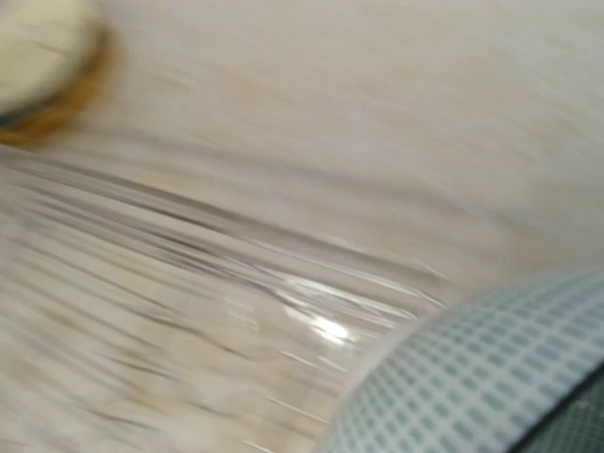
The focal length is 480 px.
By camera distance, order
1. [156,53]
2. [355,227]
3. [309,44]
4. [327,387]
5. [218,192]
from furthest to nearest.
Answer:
[156,53] → [309,44] → [218,192] → [355,227] → [327,387]

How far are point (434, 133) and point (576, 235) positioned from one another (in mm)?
133

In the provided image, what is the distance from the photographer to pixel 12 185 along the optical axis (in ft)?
1.516

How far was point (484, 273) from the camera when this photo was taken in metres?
0.318

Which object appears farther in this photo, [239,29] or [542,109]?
[239,29]

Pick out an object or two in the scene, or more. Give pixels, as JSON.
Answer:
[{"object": "bowl", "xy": [491, 377]}]

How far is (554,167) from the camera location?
13.19 inches

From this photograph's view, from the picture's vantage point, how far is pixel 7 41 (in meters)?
0.487

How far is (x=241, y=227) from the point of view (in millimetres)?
376

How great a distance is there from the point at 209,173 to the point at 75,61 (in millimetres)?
206

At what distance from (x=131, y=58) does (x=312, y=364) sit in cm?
38.2

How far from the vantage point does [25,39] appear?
0.481 metres

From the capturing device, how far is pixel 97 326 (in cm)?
36.9

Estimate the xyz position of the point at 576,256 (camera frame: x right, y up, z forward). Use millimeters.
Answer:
(194, -20, 306)

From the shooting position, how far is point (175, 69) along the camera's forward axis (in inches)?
18.61

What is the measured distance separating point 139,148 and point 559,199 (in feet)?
1.187

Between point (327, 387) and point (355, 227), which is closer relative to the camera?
point (327, 387)

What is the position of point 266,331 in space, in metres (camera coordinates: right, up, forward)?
(-0.022, -0.074, 0.336)
